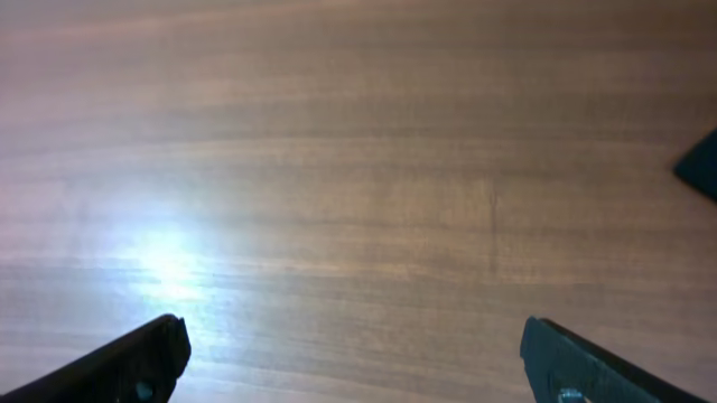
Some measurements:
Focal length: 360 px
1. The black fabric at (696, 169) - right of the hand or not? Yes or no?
Yes
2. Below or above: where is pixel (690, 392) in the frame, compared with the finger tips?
Below
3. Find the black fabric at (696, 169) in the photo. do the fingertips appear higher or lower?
Lower
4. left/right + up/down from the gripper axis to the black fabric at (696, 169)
30.0 cm right, 3.6 cm down
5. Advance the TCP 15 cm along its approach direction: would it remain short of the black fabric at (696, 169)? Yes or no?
Yes
